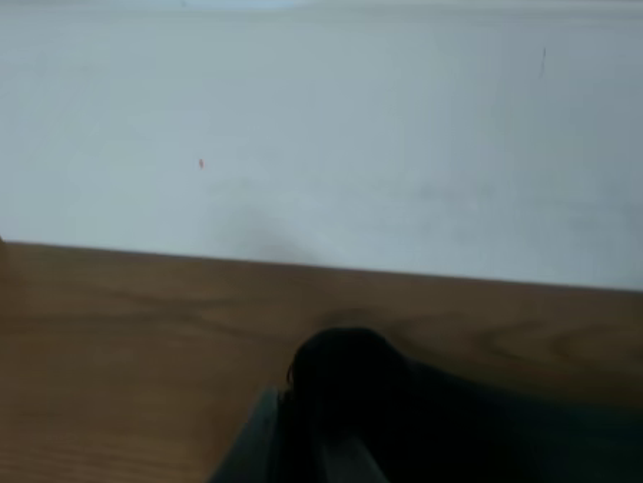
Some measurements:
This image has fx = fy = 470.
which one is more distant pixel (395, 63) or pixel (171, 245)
pixel (171, 245)
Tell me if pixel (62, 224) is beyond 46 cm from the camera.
yes
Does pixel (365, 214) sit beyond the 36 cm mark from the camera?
yes
